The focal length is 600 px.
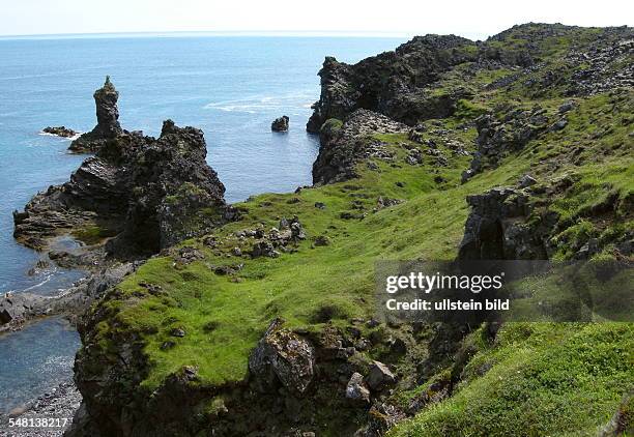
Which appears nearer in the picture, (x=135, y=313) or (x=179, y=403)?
(x=179, y=403)

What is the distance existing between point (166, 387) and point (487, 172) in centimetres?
4108

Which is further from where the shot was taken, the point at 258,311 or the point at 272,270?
the point at 272,270

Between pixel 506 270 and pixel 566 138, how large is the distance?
2747cm

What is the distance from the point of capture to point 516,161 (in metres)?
56.5

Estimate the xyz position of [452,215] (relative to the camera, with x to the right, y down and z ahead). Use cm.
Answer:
(1128, -22, 5034)

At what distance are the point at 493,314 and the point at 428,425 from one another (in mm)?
8914

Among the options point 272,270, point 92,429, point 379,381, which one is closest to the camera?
point 379,381

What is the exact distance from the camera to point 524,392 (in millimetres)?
20984

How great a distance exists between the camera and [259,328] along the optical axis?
40.6 metres

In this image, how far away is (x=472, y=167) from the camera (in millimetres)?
67688

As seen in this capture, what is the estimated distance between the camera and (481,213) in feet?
116

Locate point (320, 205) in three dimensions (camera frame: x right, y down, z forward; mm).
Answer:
(429, -1532, 71375)

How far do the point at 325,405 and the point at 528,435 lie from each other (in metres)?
16.0

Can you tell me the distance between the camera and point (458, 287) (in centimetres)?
3538

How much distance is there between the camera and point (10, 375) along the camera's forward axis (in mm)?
58062

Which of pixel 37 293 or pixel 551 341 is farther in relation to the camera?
pixel 37 293

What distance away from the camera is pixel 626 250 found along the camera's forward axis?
1030 inches

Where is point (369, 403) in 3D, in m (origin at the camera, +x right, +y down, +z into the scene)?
(2.81, 9.92, 32.38)

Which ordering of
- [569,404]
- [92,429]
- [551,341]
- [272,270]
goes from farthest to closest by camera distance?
[272,270], [92,429], [551,341], [569,404]

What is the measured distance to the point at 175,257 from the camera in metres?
54.5

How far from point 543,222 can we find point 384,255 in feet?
55.3

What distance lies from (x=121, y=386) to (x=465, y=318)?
74.3ft
